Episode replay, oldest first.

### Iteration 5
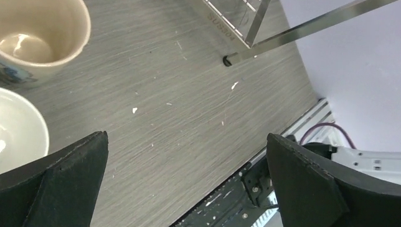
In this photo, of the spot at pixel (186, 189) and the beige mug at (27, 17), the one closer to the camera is the beige mug at (27, 17).
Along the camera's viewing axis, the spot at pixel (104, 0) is 415mm out.

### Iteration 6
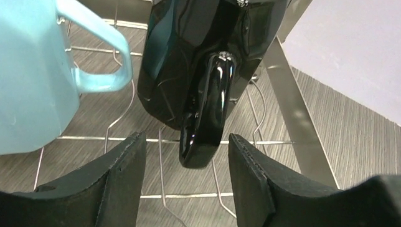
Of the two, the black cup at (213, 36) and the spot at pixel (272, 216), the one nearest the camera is the spot at pixel (272, 216).
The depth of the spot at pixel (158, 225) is 209mm.

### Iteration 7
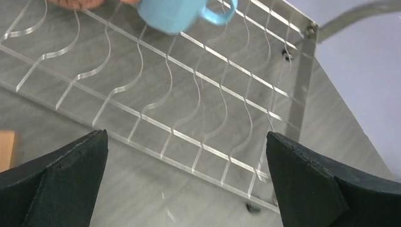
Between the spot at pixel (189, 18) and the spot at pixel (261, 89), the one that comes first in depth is the spot at pixel (189, 18).
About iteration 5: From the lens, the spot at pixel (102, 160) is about 142mm away.
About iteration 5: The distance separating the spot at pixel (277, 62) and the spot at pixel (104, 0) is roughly 431mm.
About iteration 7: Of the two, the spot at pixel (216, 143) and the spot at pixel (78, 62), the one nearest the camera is the spot at pixel (78, 62).
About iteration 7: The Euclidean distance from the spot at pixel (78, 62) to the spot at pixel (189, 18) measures 147mm.
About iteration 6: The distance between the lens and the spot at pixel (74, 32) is 289mm.
